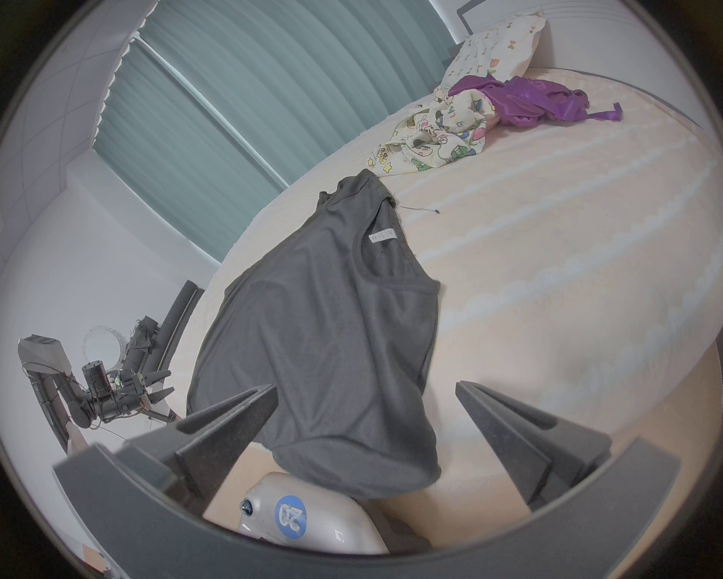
What's the depth of the surface at column 203, row 178 in this frame in cm? Use a full sentence.
Along the camera's viewing axis, the surface at column 203, row 178 is 144.8 centimetres out.

which of the surface at column 285, row 437 and the surface at column 466, row 127 does the camera see from farther away
Use a full sentence.
From the camera's viewpoint, the farther of the surface at column 285, row 437 and the surface at column 466, row 127 is the surface at column 466, row 127.

Quick one: depth of the surface at column 459, row 230 in cm? Use a full sentence.
The surface at column 459, row 230 has a depth from the camera of 18.7 centimetres.

